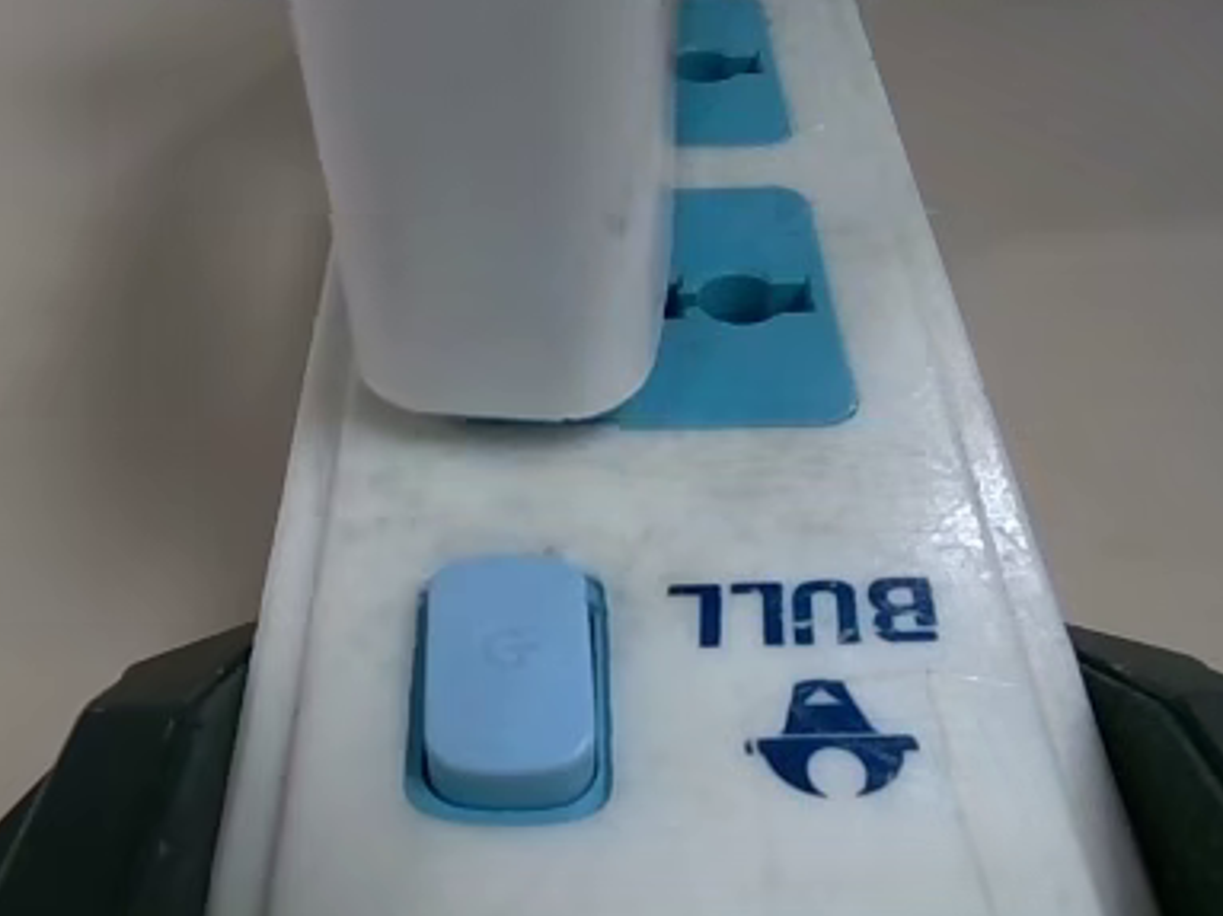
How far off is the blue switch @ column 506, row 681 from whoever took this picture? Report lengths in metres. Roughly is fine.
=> 0.08 m.
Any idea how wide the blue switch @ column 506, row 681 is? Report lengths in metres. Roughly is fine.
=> Somewhere near 0.01 m.
